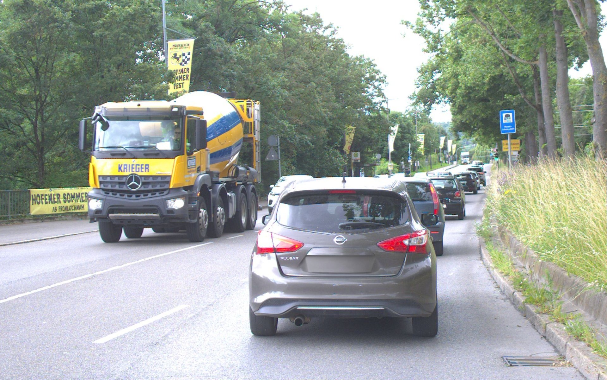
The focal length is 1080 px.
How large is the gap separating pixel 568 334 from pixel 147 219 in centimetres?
1597

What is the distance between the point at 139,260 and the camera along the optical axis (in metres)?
19.7

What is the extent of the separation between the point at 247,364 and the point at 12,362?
1958mm

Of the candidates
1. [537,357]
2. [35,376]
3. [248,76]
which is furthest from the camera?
[248,76]

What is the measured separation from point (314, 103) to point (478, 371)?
59290 millimetres

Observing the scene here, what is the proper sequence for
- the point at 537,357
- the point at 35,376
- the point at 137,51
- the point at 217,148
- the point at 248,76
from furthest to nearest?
the point at 248,76
the point at 137,51
the point at 217,148
the point at 537,357
the point at 35,376

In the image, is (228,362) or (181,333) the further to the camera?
(181,333)

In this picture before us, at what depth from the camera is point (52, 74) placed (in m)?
43.7

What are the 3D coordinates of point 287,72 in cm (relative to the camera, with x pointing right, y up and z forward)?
(-79, 643, 6169)

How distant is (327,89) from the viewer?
69.1 meters

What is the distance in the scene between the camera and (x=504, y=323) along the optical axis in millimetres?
11350

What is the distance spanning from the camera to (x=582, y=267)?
11463 millimetres

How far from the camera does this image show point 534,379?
8242 millimetres

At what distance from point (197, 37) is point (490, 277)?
3643 cm

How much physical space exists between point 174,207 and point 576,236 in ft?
45.5

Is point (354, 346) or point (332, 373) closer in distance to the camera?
point (332, 373)

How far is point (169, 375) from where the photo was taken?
27.4 feet

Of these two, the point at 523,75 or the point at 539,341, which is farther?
the point at 523,75

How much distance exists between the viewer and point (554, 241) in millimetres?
13890

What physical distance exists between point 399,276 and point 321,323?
788 mm

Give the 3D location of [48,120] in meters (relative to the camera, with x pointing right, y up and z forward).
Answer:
(-10.30, 2.67, 44.15)

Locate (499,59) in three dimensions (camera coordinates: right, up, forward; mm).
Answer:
(9100, 5798, 49788)

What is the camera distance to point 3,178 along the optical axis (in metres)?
39.8
